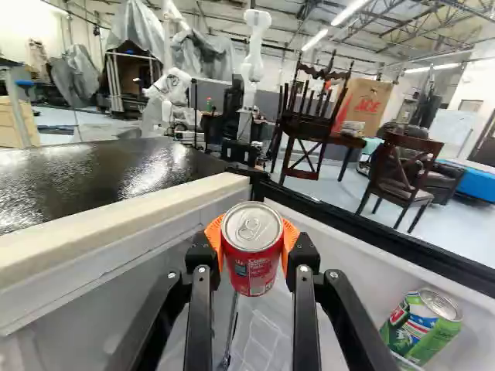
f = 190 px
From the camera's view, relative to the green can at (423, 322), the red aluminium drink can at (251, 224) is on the left.
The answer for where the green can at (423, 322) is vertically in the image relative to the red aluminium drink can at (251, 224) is down.
